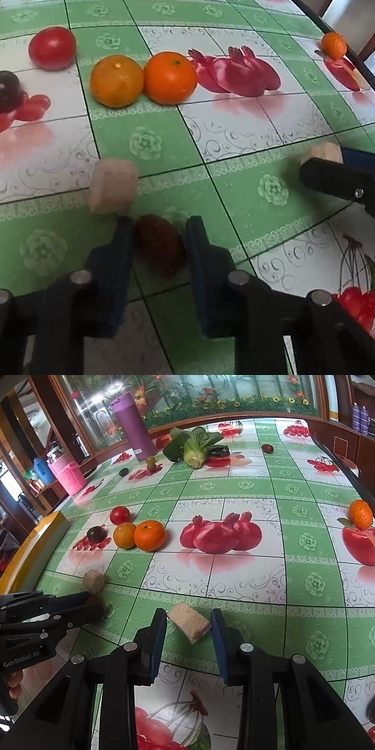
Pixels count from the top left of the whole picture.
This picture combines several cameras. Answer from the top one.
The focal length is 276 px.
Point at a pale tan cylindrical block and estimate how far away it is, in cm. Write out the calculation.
Position in the image: (113, 186)
Edge pixels: (111, 214), (115, 158)
Apparent size = √((115 - 111)² + (214 - 158)²) = 56 px
Physical size ≈ 2.7 cm
Depth = focal length × physical size / apparent size = 276 × 2.7 / 56 = 13.3 cm
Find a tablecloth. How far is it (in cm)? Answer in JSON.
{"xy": [55, 248], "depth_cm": 11.7}
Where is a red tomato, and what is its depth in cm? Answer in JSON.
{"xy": [53, 48], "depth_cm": 15.7}
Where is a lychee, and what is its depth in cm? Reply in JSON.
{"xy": [160, 244], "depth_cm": 11.0}
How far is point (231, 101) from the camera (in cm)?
19.3
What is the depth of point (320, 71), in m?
0.26
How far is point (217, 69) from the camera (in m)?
0.21
